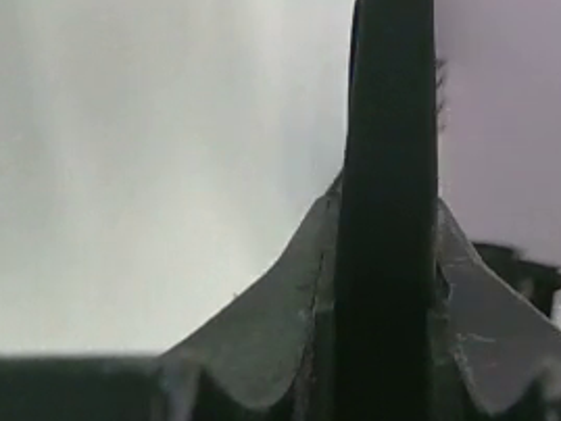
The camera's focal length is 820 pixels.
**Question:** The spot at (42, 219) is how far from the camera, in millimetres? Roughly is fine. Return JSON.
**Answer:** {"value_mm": 282}

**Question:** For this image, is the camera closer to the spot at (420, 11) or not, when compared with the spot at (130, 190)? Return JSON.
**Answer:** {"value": true}

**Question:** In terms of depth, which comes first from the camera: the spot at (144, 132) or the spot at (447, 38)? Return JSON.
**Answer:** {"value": "spot at (144, 132)"}

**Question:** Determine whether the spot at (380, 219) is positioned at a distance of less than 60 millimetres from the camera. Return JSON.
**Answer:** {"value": false}

